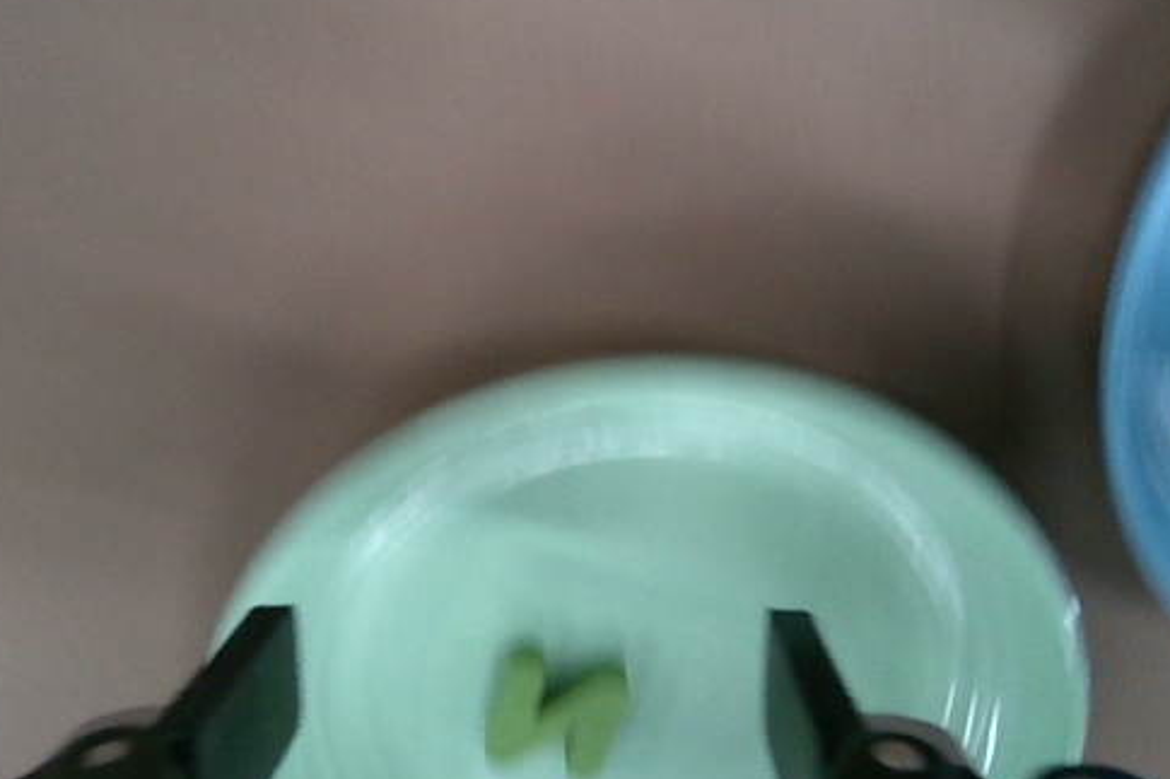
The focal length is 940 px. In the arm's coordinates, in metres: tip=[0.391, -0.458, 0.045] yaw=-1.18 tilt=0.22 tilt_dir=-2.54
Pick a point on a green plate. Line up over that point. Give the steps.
Green plate: at (621, 510)
Going straight down, the gripper lands at: (532, 535)
Offset right in the image ≈ 0.020 m
Offset up in the image ≈ 0.006 m
Image right, in the arm's axes = (cos(yaw), sin(yaw)) = (cos(-1.18), sin(-1.18)) = (0.381, -0.925)
Image up, in the arm's axes = (-sin(yaw), cos(yaw)) = (0.925, 0.381)
Move = offset right * image right + offset up * image up = 0.020 * (0.381, -0.925) + 0.006 * (0.925, 0.381) = (0.013, -0.016) m
Goal = tip + move = (0.391, -0.458) + (0.013, -0.016) = (0.404, -0.474) m
Distance to move = sqrt(0.013^2 + (-0.016)^2) = 0.021 m
Lined up before the move (within 0.02 m)? 0.021 >= 0.02, so no
